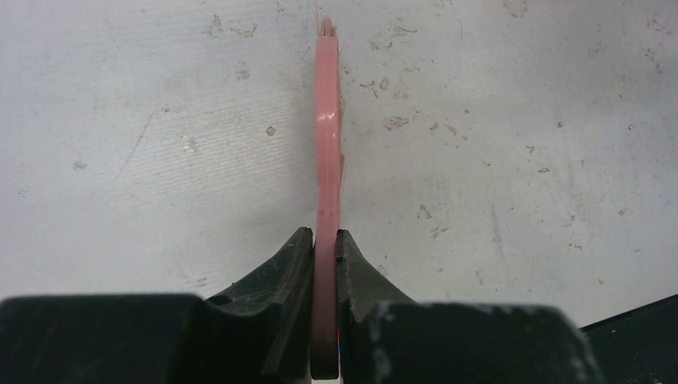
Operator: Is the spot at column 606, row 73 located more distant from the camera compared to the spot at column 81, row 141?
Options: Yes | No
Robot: Yes
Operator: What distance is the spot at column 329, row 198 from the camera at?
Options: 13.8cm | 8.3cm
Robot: 13.8cm
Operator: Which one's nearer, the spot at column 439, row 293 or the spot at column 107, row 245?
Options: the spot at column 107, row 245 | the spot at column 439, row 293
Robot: the spot at column 107, row 245
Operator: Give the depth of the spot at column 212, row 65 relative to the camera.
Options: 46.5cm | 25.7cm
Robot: 25.7cm
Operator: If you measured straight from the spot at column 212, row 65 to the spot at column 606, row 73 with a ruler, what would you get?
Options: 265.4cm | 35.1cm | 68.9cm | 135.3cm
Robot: 35.1cm
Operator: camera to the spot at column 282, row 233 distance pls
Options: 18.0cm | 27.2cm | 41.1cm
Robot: 27.2cm
